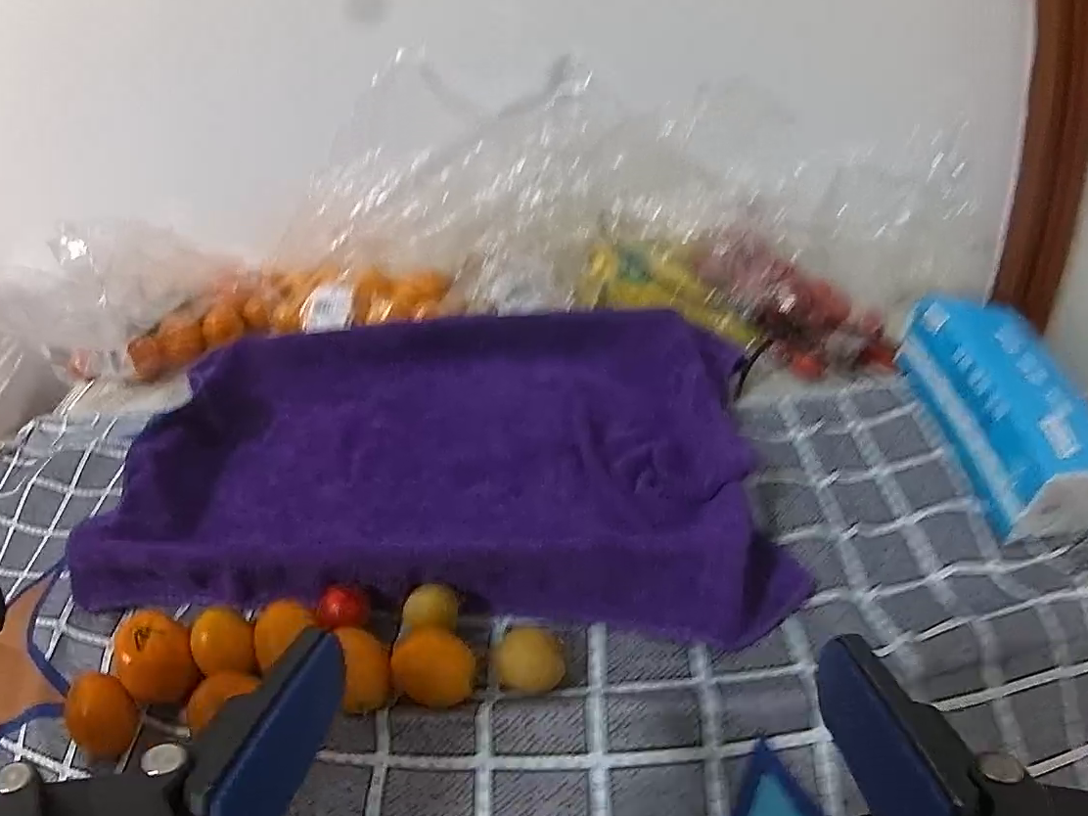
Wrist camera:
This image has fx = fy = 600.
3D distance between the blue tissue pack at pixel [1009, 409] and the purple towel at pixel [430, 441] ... 33cm
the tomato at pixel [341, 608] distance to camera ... 24cm
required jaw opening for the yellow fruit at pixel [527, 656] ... 3cm
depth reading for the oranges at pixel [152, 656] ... 20cm
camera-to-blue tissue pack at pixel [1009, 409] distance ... 26cm
